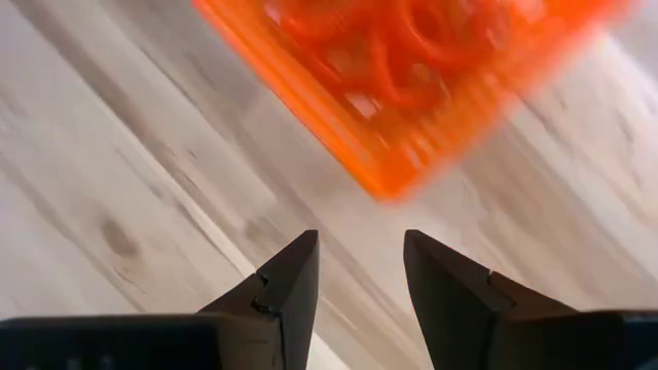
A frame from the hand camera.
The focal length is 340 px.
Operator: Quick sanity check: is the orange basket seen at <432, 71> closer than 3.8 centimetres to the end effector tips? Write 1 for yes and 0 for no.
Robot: 0
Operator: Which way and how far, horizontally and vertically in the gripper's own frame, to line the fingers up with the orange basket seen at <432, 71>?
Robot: right: 3.6 centimetres, then up: 5.1 centimetres
